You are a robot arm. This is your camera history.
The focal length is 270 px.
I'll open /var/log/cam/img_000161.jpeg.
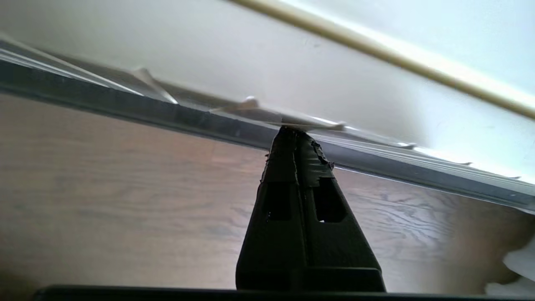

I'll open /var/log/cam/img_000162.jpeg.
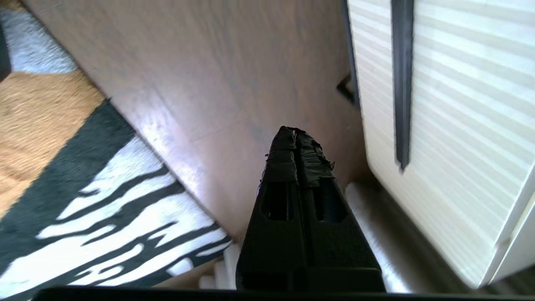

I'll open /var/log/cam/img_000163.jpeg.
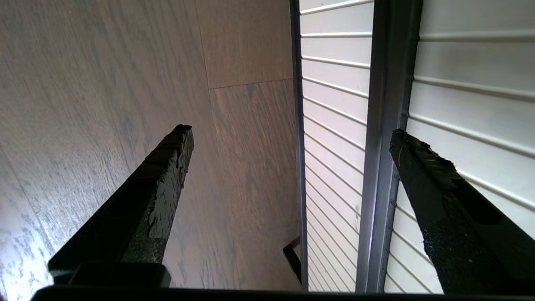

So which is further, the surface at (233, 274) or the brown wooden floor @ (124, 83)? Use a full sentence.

For the surface at (233, 274) versus the brown wooden floor @ (124, 83), the deeper object is the surface at (233, 274).

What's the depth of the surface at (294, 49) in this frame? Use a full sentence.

The distance between the lens and the surface at (294, 49) is 29.4 centimeters.

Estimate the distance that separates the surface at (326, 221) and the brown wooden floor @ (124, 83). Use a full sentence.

The surface at (326, 221) and the brown wooden floor @ (124, 83) sit about 30.5 centimeters from each other.

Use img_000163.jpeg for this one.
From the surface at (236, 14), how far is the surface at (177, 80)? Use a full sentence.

The Euclidean distance from the surface at (236, 14) to the surface at (177, 80) measures 11.8 centimeters.

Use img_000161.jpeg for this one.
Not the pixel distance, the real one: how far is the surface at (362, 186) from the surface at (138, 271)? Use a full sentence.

The direct distance between the surface at (362, 186) and the surface at (138, 271) works out to 46.0 centimeters.

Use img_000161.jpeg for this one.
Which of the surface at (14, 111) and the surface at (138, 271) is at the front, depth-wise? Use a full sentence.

Measured from the camera, the closer of the surface at (14, 111) and the surface at (138, 271) is the surface at (14, 111).

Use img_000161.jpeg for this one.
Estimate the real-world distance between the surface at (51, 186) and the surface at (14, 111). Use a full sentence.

The actual distance between the surface at (51, 186) and the surface at (14, 111) is close to 12.1 centimeters.

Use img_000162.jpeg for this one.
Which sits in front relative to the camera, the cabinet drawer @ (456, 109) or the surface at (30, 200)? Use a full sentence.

The nearer to the camera, of the cabinet drawer @ (456, 109) and the surface at (30, 200), is the cabinet drawer @ (456, 109).

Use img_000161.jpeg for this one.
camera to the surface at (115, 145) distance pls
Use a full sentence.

The range from the camera to the surface at (115, 145) is 42.8 centimeters.

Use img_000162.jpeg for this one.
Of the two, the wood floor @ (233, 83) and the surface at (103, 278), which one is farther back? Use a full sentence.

Between the wood floor @ (233, 83) and the surface at (103, 278), the one lying at greater depth is the surface at (103, 278).

